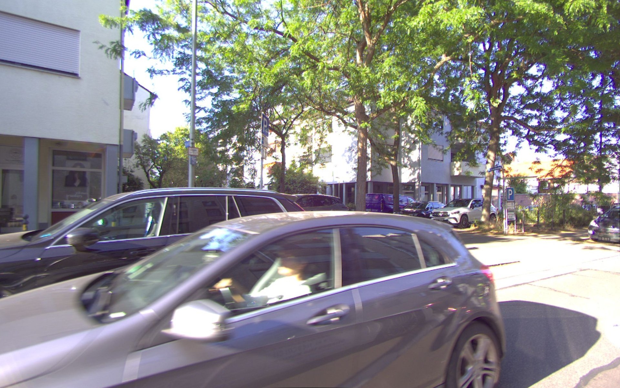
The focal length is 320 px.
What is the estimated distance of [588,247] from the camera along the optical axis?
420 inches

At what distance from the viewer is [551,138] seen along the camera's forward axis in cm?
1874

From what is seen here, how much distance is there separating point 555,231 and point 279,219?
53.8 ft

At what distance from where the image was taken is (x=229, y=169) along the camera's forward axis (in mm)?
10397

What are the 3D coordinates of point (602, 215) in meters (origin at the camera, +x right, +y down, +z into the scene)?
(12.12, 0.77, 13.28)

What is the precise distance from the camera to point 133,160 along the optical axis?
26.0m

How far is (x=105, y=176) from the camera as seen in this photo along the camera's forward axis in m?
10.1

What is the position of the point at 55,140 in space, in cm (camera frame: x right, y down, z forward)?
(-866, -179, 1070)

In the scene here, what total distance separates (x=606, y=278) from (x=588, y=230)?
29.1 feet

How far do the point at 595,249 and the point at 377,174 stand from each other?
674 inches

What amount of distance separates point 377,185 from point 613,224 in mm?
18684

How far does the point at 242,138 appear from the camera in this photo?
960 centimetres

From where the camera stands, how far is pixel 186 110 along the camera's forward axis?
7.77 metres

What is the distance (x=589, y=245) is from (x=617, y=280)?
610 centimetres

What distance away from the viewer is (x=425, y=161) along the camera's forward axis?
27085 millimetres

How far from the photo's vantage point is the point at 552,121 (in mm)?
16003

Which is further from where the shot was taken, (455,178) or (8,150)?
(455,178)

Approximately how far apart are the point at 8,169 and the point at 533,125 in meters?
23.9

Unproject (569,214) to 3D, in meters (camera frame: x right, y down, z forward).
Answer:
(15.45, 1.04, 19.09)

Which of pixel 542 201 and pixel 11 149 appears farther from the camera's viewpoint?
pixel 542 201

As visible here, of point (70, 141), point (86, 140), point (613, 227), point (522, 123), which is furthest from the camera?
point (522, 123)

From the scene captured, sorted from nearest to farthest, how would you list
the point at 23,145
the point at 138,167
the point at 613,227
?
the point at 23,145
the point at 613,227
the point at 138,167

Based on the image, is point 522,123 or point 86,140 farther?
point 522,123
